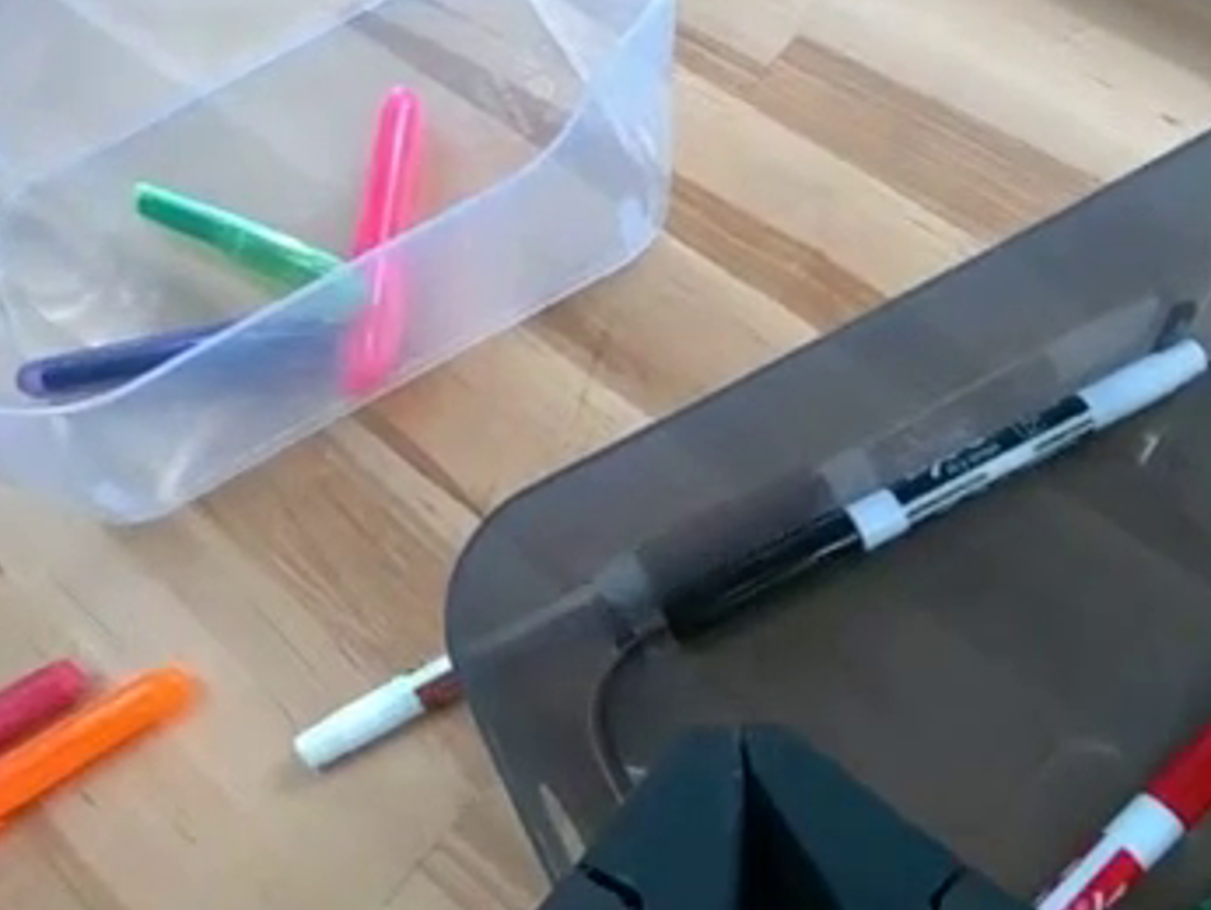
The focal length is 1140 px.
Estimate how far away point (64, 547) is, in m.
0.29
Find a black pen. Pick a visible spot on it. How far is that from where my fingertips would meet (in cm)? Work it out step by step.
Where the fingertips would meet: at (743, 765), depth ≈ 10.9 cm
Black pen: at (845, 533), depth ≈ 25.3 cm
Ahead = object depth − fingertip depth = 25.3 − 10.9 = 14.4 cm
Right of the fingertips ≈ 3.7 cm
Down from the fingertips ≈ -2.7 cm
Total distance = √(ahead² + right² + down²) = √(14.4² + 3.7² + (-2.7)²) = 15.1 cm
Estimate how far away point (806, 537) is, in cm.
25.5
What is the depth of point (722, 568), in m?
0.26
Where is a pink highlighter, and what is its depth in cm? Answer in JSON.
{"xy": [393, 162], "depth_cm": 30.7}
